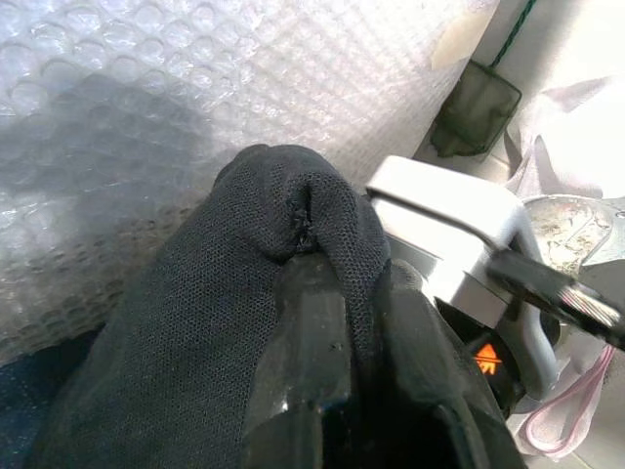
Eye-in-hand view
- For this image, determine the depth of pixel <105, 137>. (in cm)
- 11.7 cm
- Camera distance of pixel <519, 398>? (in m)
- 0.131 m
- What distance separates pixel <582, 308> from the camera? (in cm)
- 8.4 cm
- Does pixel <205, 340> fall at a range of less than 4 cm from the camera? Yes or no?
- no
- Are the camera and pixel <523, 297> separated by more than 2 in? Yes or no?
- yes
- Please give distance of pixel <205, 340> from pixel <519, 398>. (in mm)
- 104 mm
